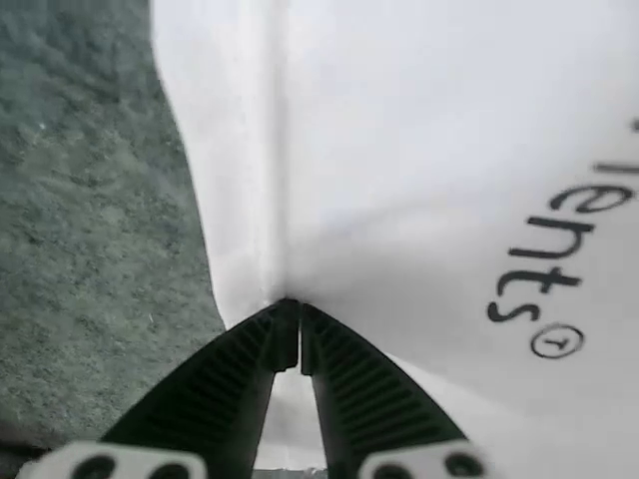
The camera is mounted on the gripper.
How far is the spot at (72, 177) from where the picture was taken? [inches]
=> I'd estimate 4.8 inches.
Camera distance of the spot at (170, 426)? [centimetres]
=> Somewhere near 8.4 centimetres.
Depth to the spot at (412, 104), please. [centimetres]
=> Roughly 9.6 centimetres from the viewpoint.
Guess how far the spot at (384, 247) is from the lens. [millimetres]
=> Roughly 120 millimetres from the viewpoint.
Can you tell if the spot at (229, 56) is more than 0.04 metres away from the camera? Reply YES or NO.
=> YES
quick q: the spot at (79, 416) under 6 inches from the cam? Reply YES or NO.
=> NO
